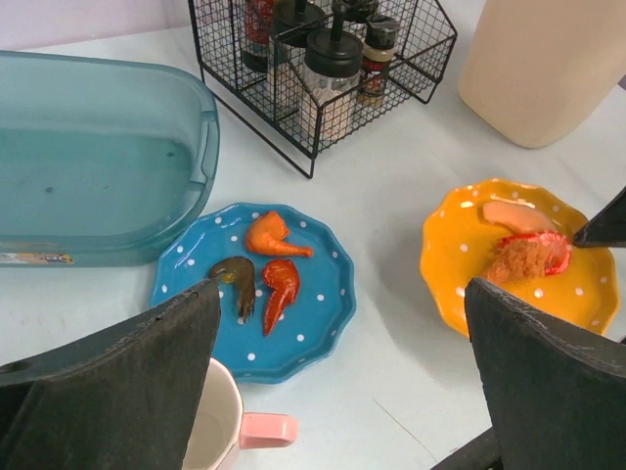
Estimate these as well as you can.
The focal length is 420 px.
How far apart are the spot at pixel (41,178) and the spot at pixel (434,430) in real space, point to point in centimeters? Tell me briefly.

Roughly 50.0 cm in a straight line.

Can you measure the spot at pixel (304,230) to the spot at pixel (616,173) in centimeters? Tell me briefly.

My estimate is 48.3 cm.

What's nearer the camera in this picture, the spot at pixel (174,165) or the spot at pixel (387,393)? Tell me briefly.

The nearer one is the spot at pixel (387,393).

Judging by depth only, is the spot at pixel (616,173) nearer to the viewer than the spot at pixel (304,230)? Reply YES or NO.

NO

